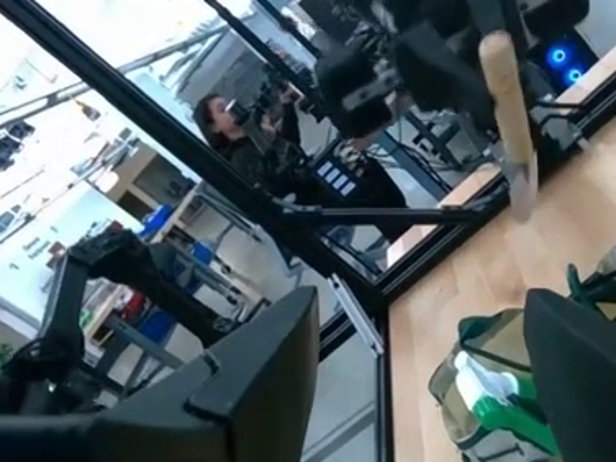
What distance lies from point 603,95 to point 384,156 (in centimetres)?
148.5

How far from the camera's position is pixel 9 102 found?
453.6 cm

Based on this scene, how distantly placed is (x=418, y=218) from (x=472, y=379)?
50.4cm

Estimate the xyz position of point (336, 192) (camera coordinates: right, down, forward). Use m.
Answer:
(0.129, -0.164, 2.258)

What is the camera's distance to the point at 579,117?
2.442 feet

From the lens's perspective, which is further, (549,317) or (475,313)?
(475,313)

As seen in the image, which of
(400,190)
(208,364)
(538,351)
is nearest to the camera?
(208,364)

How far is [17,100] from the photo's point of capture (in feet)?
15.029

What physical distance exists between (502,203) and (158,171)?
206.28 inches

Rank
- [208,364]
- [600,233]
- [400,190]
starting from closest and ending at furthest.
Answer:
[208,364] < [600,233] < [400,190]

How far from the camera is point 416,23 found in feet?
1.063

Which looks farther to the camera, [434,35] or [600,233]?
[600,233]

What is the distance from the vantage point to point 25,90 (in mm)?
4637

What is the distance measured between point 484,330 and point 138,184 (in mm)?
5533

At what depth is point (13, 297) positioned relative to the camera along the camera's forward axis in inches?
202.37

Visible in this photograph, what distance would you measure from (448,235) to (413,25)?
21.78 inches

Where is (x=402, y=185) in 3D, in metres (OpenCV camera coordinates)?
(0.437, -0.207, 2.400)

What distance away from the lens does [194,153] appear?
802mm

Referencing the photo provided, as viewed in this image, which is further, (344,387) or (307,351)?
(344,387)

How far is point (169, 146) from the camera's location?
79.9cm

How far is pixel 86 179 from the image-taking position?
17.779 ft

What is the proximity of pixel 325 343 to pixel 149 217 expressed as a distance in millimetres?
4942

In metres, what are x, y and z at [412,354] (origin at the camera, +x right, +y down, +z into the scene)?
(0.147, 0.172, 0.731)
